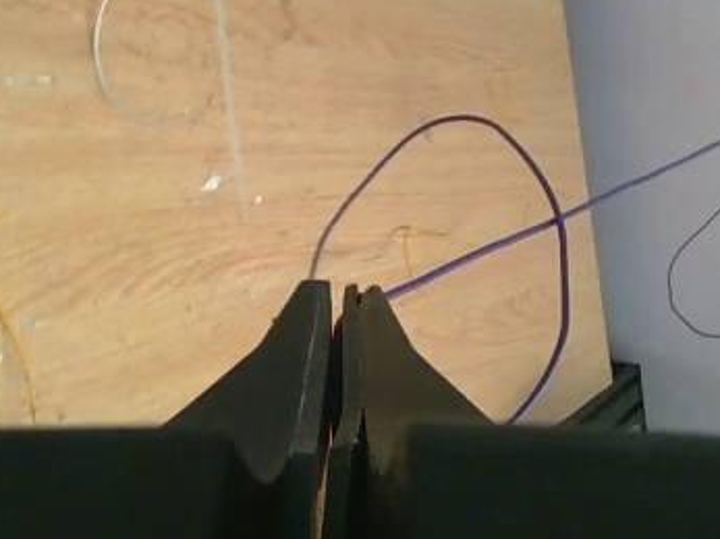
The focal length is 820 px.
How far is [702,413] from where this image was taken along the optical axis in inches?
35.23

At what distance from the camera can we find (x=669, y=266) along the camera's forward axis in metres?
0.889

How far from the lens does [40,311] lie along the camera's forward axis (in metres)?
0.342

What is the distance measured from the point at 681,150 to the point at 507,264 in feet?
0.980

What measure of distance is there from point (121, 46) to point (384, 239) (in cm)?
23.1

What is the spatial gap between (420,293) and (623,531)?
1.807ft

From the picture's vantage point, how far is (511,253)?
2.302 feet

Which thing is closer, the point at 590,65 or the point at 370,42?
the point at 370,42

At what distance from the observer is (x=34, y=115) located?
34.3cm

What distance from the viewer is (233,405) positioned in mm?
88

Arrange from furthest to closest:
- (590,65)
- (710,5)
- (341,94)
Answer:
1. (590,65)
2. (710,5)
3. (341,94)

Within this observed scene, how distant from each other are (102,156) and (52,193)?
0.107 ft

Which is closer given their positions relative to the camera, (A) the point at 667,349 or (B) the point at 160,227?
(B) the point at 160,227

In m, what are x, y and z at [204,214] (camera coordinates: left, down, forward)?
(0.081, -0.029, 0.420)

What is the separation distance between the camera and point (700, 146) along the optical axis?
851 mm

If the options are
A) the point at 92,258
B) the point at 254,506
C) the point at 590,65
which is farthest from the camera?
the point at 590,65

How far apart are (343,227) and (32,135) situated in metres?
0.219

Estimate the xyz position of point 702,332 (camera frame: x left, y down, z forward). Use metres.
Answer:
(-0.364, 0.066, 0.881)

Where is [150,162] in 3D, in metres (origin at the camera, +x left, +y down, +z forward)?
(0.103, -0.052, 0.393)

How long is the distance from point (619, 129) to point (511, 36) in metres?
0.228

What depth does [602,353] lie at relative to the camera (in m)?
0.851

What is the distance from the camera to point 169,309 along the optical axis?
398mm

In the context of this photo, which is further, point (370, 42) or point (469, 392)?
point (469, 392)
